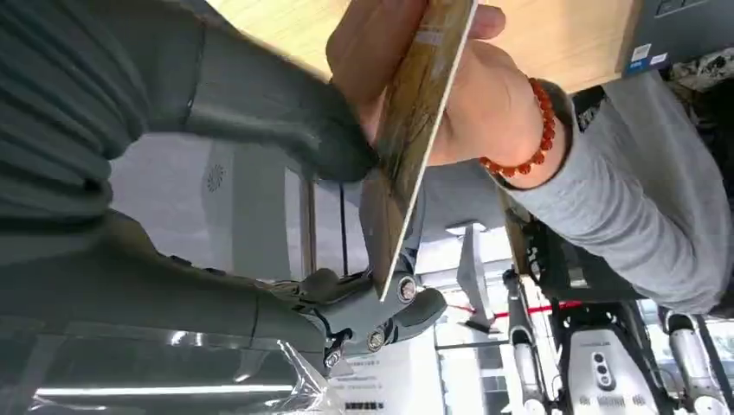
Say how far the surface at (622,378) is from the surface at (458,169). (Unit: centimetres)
147.1

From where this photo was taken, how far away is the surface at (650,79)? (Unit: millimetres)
510

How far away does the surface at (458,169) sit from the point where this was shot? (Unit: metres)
2.495

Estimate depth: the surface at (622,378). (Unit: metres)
1.382

